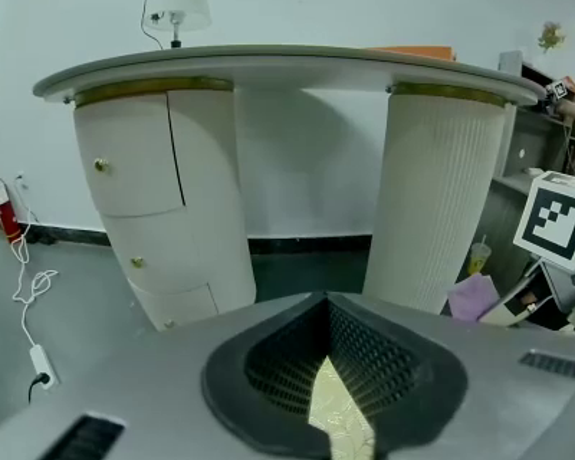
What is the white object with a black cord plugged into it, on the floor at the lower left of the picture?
A power strip
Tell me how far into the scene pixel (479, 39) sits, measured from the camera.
50.2 centimetres
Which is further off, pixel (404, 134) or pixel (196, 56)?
Pixel (404, 134)
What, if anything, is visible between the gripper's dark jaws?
A pale yellowish, crinkled-looking piece of material is visible between the jaws.
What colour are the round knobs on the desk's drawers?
The knobs are gold.
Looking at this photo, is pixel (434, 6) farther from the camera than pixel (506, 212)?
Nope
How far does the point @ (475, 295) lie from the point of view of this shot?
20.6 centimetres
